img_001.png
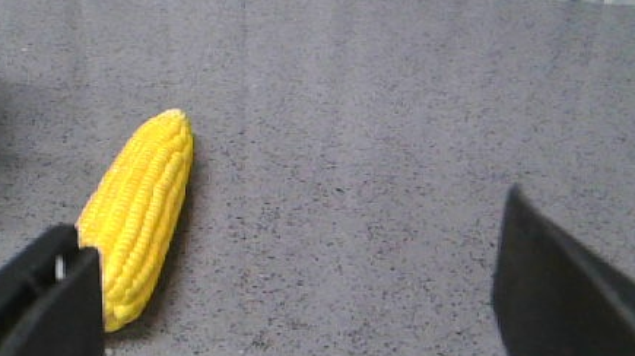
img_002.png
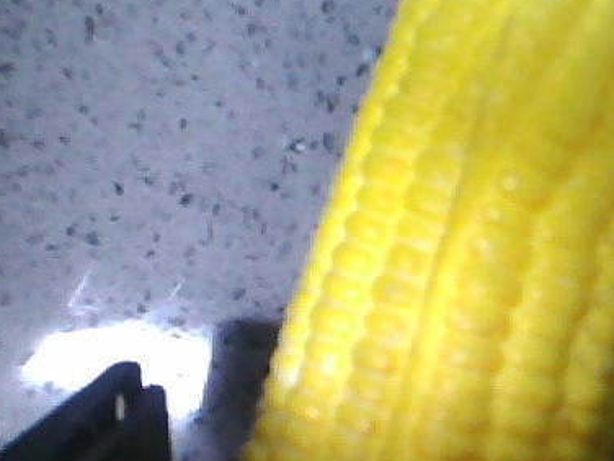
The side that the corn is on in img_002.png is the right.
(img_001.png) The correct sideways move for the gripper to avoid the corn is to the right.
